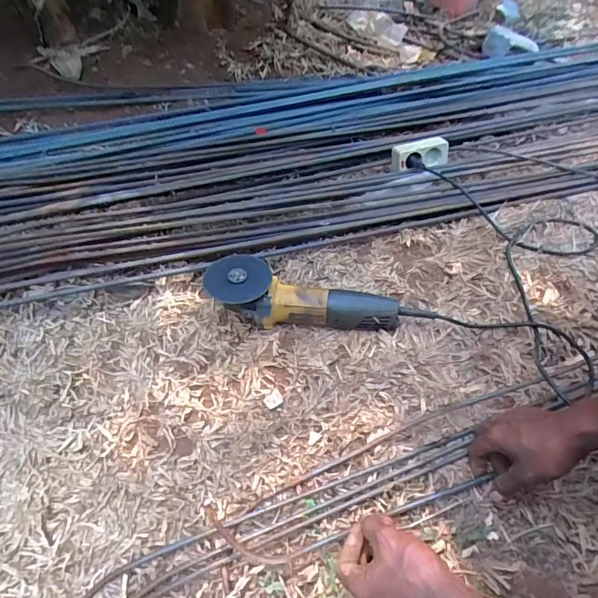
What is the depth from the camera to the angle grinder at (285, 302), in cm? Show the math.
Edges: (205, 269), (395, 328)
True size parallel to the image plane ~ 31.1 cm
Size in the image = sqrt((395 - 205)**2 + (328 - 269)**2) = 199 px
Focal length ~ 450 px
Depth = focal length * true size / size in the image = 450 * 31.1 / 199 = 70.3 cm
